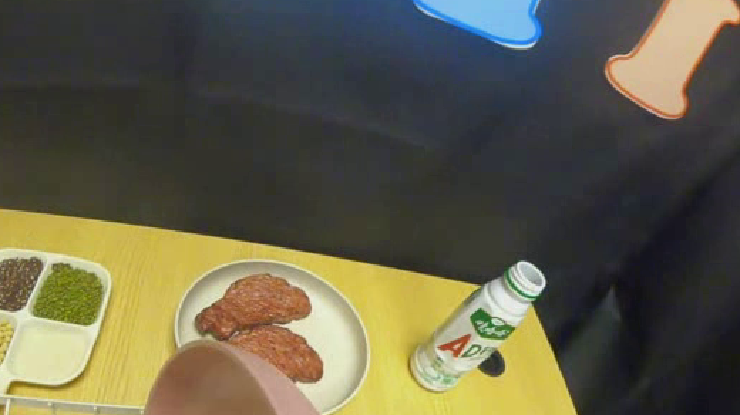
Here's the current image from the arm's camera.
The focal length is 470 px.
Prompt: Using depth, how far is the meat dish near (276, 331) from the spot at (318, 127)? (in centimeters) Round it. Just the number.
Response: 26

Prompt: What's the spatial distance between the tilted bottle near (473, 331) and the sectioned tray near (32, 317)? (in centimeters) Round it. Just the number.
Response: 42

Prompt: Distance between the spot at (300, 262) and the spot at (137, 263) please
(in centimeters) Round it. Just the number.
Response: 21

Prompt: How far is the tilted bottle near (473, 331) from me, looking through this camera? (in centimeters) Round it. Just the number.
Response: 42

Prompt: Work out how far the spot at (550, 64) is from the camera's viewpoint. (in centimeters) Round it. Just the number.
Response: 51

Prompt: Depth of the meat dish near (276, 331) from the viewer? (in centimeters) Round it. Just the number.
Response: 44

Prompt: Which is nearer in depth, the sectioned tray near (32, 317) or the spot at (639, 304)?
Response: sectioned tray near (32, 317)

